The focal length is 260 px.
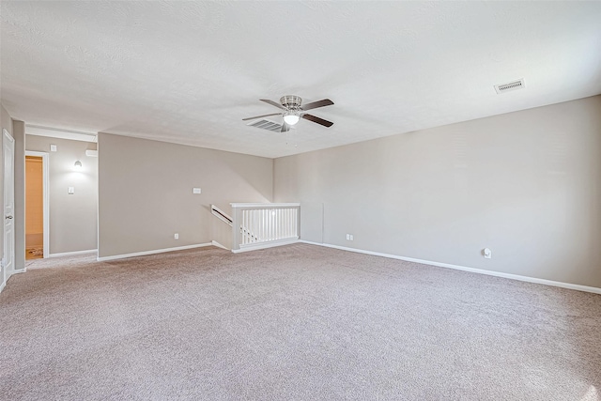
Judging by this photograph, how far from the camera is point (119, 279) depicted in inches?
152

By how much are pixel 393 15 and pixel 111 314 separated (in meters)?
3.80

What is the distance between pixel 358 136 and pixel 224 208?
3905 mm

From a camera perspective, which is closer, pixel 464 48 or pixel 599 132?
pixel 464 48

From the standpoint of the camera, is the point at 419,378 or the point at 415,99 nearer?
the point at 419,378

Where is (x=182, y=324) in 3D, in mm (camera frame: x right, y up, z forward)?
(-1141, -1200, 2484)

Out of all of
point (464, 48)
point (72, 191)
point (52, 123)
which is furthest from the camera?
point (72, 191)

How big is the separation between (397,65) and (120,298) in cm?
410

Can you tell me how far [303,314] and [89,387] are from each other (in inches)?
69.0

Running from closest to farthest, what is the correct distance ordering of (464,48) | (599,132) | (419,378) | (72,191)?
(419,378) → (464,48) → (599,132) → (72,191)

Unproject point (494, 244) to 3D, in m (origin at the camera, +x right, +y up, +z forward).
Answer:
(3.07, -0.70, 4.06)

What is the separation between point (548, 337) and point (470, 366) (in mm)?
1052

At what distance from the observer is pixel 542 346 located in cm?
216

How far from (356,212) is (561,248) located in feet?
11.0

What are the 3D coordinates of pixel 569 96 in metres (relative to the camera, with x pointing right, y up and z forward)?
(3.50, 1.36, 3.34)

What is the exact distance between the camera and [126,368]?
1848 millimetres

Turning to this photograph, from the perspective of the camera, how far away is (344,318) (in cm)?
262

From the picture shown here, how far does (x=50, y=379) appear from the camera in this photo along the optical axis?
1730mm

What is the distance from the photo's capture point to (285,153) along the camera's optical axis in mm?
7273

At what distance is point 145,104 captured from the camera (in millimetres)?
3629

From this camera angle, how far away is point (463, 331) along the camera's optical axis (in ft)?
7.88

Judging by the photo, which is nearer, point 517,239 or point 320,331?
point 320,331

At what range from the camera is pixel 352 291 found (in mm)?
3381
